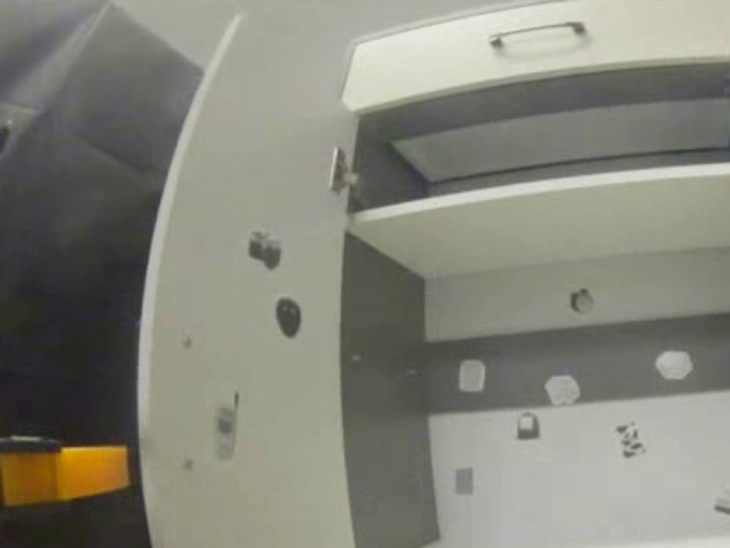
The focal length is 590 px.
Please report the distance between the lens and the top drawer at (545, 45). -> 60.5 cm
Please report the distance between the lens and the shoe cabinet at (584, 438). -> 70.8 cm
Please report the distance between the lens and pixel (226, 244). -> 47.1 cm
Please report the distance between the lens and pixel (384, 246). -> 72.8 cm
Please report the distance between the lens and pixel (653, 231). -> 65.1 cm
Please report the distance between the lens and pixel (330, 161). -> 65.0 cm
